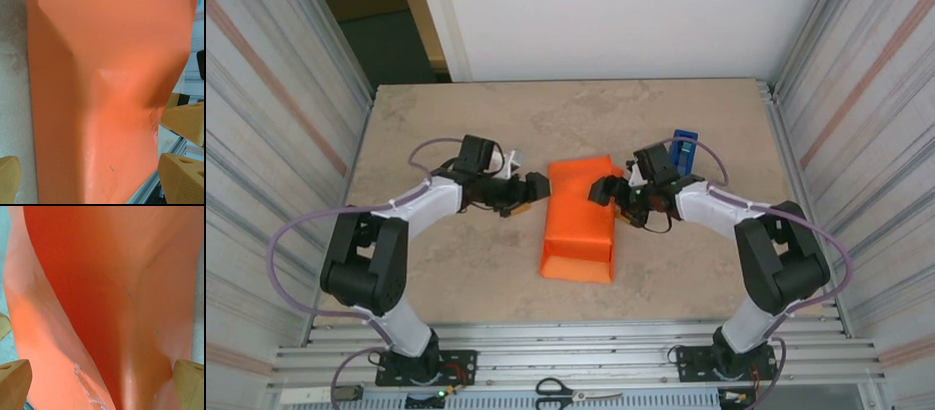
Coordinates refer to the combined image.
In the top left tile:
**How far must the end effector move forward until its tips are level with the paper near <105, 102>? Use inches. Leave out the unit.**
1.7

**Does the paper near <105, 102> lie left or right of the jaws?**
right

